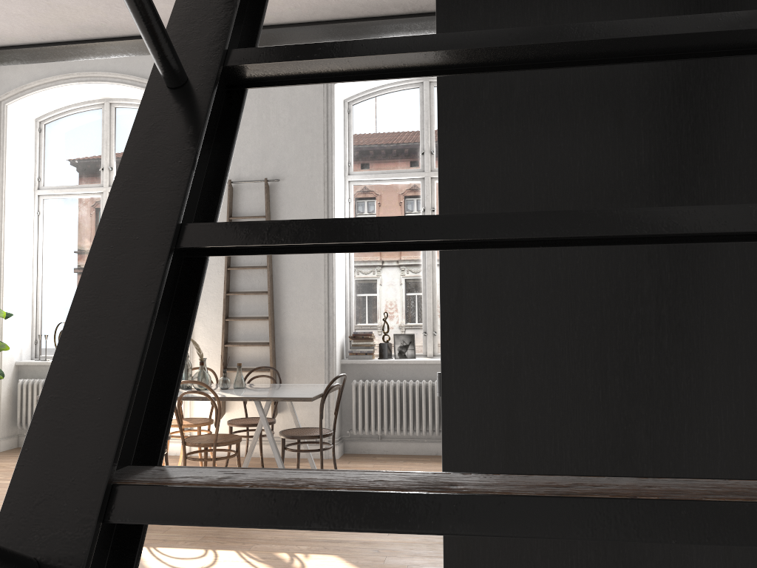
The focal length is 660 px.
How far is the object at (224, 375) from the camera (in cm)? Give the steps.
Endpoints: (222, 355), (226, 389)
True size ≈ 28.9 cm
Size in the image = sqrt((226 - 222)^2 + (389 - 355)^2) = 34 px
Distance from the camera = focal length * true size / size in the image = 660 * 28.9 / 34 = 561.0 cm
